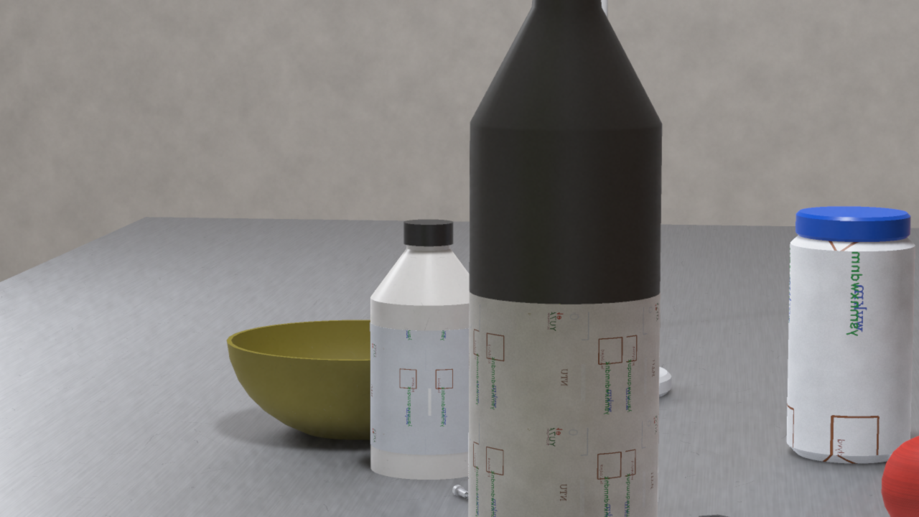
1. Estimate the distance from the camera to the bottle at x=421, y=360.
1.47 m
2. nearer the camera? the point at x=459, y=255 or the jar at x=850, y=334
the jar at x=850, y=334
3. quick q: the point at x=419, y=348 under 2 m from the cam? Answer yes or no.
yes
